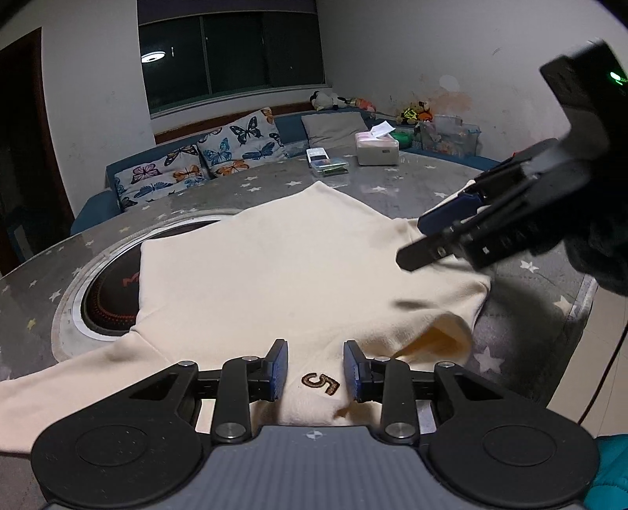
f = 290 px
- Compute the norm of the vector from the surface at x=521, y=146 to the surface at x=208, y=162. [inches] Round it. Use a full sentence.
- The vector from the surface at x=521, y=146 to the surface at x=208, y=162 has a length of 89 in.
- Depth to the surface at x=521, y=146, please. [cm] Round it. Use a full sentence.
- From the lens, the surface at x=521, y=146 is about 157 cm away.
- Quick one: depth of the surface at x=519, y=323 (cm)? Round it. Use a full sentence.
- The surface at x=519, y=323 lies at roughly 18 cm from the camera.
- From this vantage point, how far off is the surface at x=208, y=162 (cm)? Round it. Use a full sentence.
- The distance from the camera to the surface at x=208, y=162 is 182 cm.
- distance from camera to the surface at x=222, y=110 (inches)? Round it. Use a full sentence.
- From where the picture was taken, the surface at x=222, y=110 is about 89 in away.
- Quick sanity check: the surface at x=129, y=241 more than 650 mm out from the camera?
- no
